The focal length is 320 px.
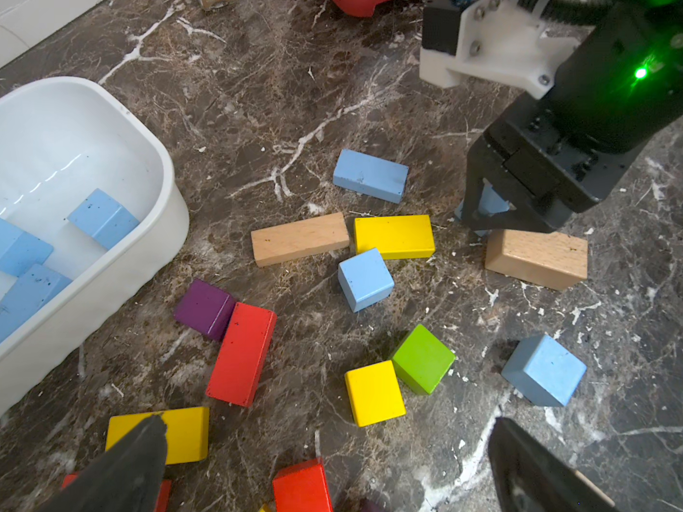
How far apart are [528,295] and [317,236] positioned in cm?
17.0

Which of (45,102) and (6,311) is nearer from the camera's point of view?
(6,311)

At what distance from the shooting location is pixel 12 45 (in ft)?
1.154

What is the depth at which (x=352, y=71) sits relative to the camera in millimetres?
338

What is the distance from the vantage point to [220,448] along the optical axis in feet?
0.696

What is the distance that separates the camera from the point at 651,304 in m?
0.261

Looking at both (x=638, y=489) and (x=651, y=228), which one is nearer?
(x=638, y=489)

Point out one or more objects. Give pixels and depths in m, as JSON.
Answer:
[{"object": "bin", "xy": [148, 141], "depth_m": 0.218}, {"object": "tan block", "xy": [535, 259], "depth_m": 0.237}]

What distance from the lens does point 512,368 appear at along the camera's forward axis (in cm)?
22.4

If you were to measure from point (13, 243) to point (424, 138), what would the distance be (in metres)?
0.342

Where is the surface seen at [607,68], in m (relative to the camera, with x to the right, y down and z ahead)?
(0.117, -0.078, 0.146)

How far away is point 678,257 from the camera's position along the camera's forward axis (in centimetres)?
27.7

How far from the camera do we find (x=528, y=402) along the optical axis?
23.2 cm

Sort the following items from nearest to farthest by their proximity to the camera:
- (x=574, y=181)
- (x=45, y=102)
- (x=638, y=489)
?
(x=574, y=181) < (x=638, y=489) < (x=45, y=102)

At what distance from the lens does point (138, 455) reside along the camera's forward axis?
0.079m

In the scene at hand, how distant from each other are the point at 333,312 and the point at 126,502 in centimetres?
17.8

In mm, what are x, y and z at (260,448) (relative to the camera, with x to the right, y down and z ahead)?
(-54, 119, 213)

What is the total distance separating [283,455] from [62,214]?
25.8 centimetres
